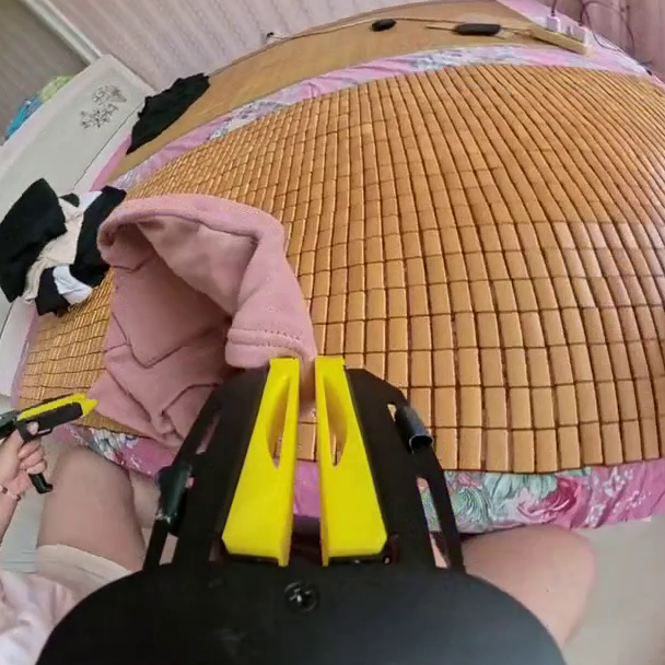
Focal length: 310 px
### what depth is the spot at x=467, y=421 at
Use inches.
9.9 inches

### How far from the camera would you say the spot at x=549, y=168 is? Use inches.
13.0 inches

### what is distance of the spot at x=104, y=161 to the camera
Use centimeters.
105.6 centimeters

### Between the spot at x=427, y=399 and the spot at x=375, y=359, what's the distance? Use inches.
2.6 inches

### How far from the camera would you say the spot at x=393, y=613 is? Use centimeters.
3.8 centimeters

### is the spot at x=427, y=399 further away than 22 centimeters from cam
yes

